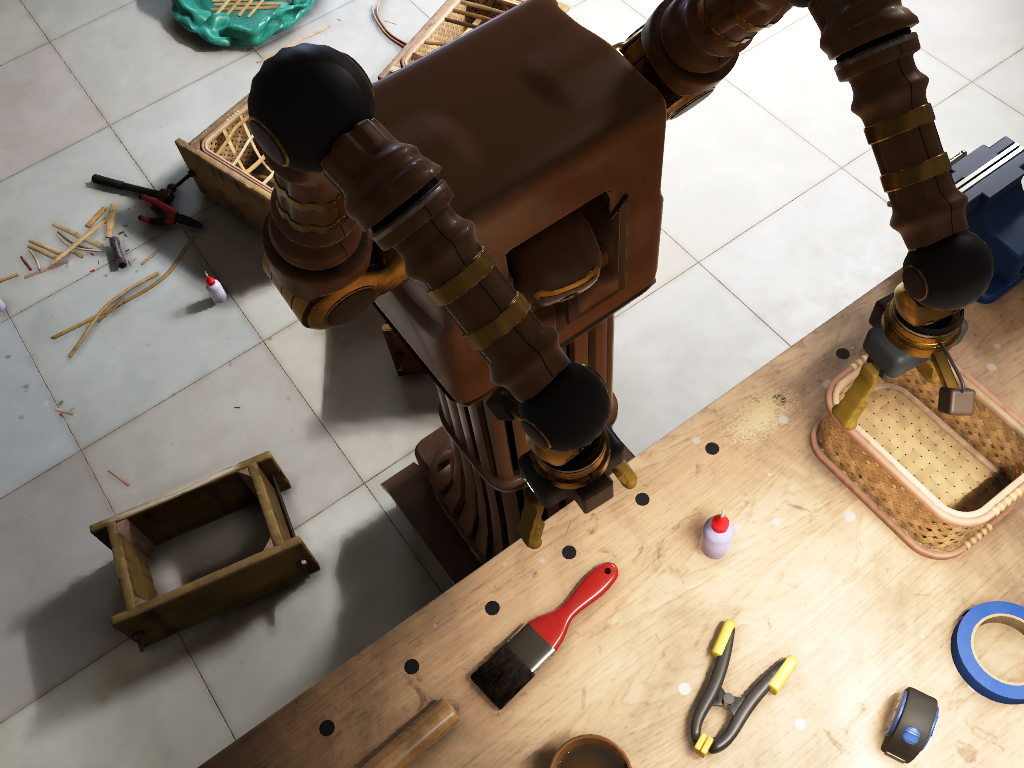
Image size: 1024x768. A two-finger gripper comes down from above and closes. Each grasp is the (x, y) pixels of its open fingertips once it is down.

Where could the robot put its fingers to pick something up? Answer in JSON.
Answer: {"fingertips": [[702, 513], [733, 541]]}

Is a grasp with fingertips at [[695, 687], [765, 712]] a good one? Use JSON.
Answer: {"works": true}

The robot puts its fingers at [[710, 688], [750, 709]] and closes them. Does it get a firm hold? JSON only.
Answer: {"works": false, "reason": "too_narrow"}

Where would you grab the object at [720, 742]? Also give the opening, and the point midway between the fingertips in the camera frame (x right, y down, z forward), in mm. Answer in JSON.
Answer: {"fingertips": [[698, 677], [762, 717]], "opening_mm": 82, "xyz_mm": [252, 361, 1115]}

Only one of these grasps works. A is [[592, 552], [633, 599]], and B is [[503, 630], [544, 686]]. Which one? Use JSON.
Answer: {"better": "B", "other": "off_balance"}

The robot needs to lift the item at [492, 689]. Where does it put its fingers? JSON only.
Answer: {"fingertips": [[520, 615], [568, 660]]}

